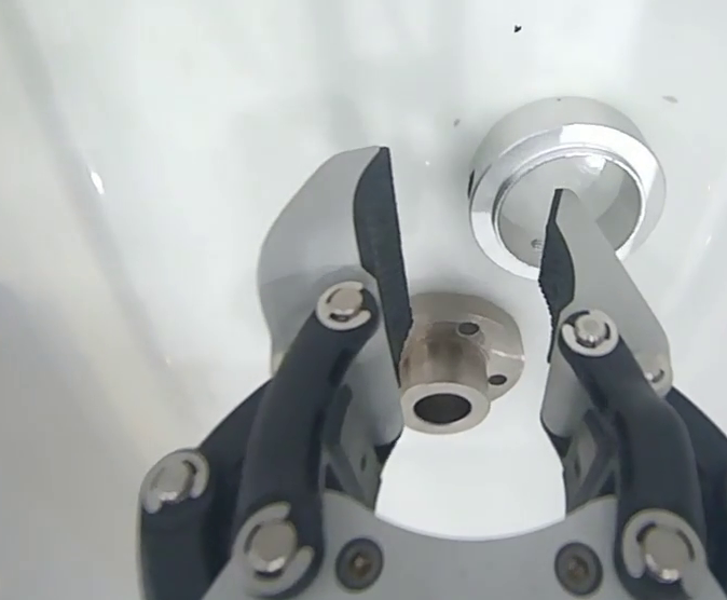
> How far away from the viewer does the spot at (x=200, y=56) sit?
about 11.9 centimeters
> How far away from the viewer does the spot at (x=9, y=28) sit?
about 12.1 centimeters
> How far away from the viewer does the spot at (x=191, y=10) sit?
about 11.2 centimeters
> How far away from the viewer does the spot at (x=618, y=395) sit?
about 7.8 centimeters
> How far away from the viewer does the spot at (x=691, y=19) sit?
about 9.6 centimeters
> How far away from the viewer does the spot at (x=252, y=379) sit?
about 20.5 centimeters
